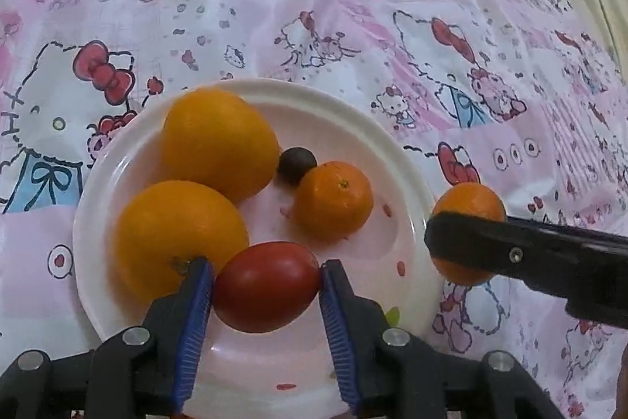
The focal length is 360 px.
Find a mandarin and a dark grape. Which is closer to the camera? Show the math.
Mandarin: at (333, 201), depth ≈ 18.6 cm
Dark grape: at (297, 165), depth ≈ 21.5 cm
Comparison: 18.6 < 21.5
Answer: mandarin
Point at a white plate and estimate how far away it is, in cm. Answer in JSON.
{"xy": [408, 177], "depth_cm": 21.0}
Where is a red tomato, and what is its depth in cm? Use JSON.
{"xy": [266, 295], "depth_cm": 10.8}
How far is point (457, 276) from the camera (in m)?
0.13
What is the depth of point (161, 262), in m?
0.14
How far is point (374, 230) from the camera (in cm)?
20.9
